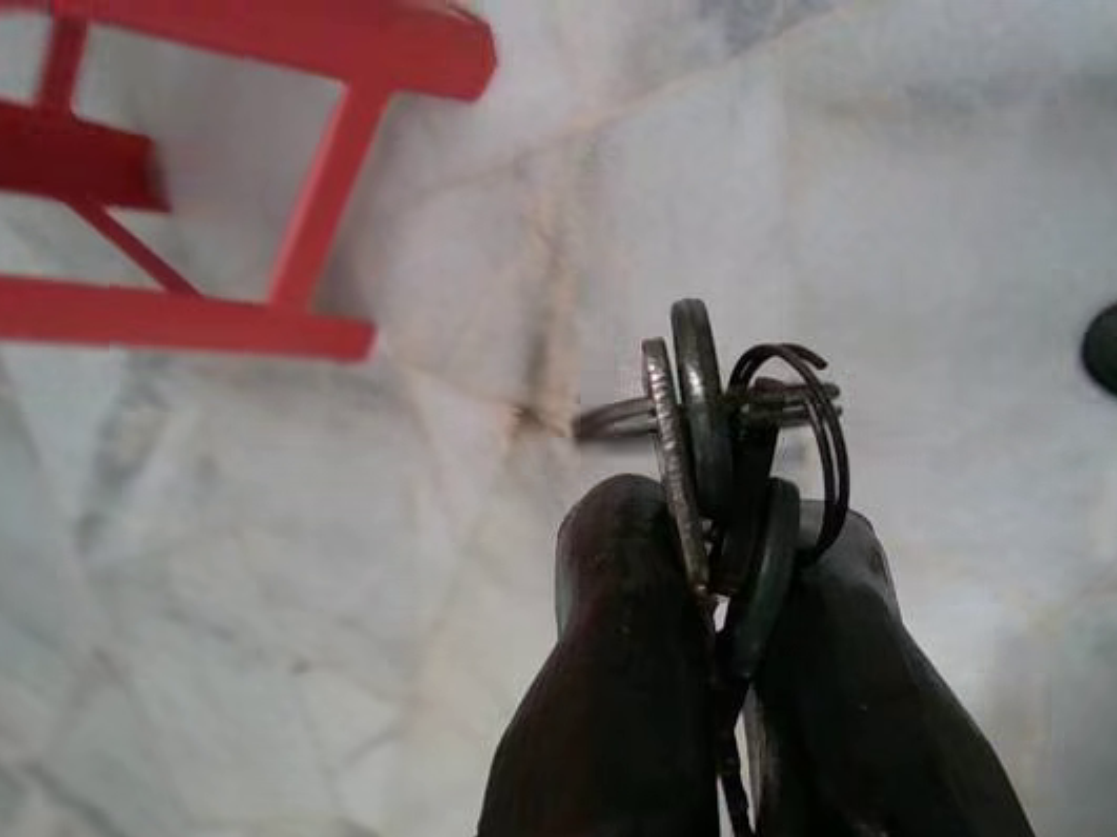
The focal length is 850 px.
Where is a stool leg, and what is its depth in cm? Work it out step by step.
Location: (346, 141)
Opposite edges: (281, 306), (367, 87)
Span in the image = √((367 - 281)² + (306 - 87)²) = 235 px
Physical span ≈ 19.6 cm
Depth = focal length × physical span / span in the image = 850 × 19.6 / 235 = 70.9 cm
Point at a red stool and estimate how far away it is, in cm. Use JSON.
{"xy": [383, 47], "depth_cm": 61.5}
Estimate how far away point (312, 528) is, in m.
0.939
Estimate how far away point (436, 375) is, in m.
0.822
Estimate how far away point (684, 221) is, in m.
0.683
